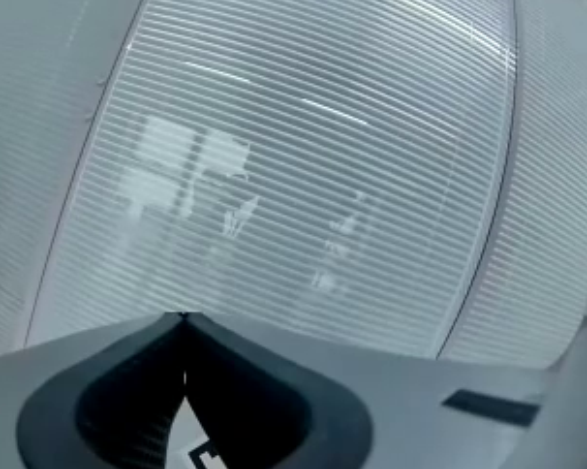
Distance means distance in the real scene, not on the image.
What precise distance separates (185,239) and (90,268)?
0.27 m

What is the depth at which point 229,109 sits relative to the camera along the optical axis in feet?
2.10

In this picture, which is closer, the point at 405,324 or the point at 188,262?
the point at 188,262

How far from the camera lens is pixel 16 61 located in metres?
0.47

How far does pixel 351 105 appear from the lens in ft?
2.32

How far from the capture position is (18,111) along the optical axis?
1.634 feet

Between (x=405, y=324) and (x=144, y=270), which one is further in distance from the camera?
(x=405, y=324)

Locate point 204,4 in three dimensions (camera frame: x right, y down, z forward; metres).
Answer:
(-0.184, -0.583, 0.581)

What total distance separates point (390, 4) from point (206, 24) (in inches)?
20.37

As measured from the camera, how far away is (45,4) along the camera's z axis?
456 millimetres

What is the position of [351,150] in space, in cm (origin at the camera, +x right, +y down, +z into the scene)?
(14.6, -19.7, 72.2)

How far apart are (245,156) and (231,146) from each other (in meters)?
0.04

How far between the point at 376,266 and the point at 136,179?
0.63 m

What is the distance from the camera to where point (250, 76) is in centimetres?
64.0

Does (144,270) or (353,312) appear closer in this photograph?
(144,270)

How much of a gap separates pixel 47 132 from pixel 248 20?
0.62m

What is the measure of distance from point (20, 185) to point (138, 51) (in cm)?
49.7

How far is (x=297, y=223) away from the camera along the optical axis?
2.354 feet

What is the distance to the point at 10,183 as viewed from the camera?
0.53 m

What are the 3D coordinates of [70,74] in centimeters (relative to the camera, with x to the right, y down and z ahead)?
(-54.9, -40.9, 52.1)

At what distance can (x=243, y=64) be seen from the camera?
0.63 metres
